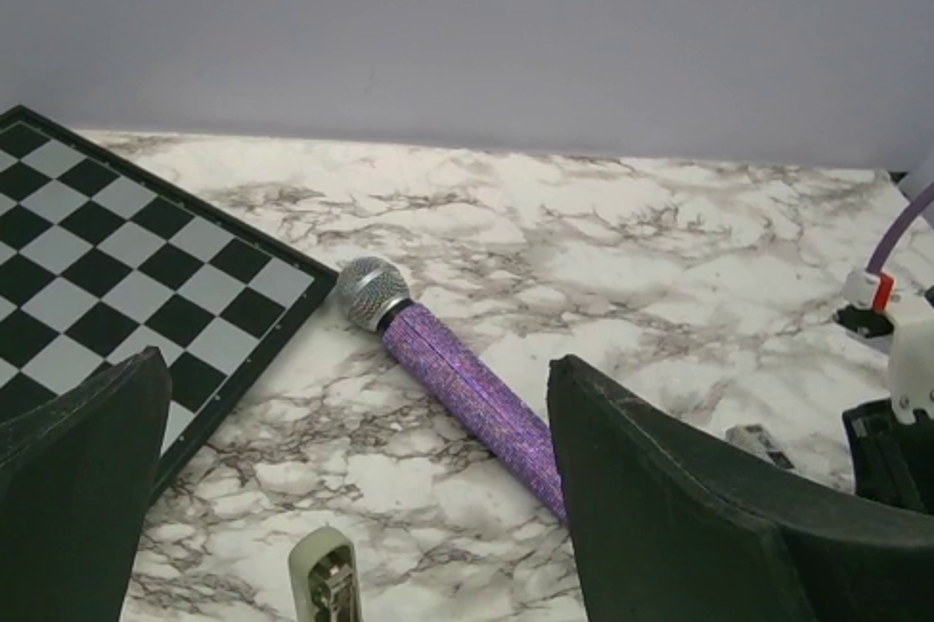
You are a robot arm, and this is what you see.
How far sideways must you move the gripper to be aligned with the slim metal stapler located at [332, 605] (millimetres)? Left by 19 millimetres.
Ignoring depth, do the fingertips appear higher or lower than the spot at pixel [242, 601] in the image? The fingertips are higher in the image.
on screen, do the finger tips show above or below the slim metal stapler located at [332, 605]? In the picture, the finger tips are above the slim metal stapler located at [332, 605].
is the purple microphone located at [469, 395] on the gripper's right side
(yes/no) Yes.
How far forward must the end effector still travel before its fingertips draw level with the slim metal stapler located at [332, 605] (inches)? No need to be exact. About 1 inch.
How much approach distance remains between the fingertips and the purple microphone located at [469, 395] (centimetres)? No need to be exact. About 18 centimetres.
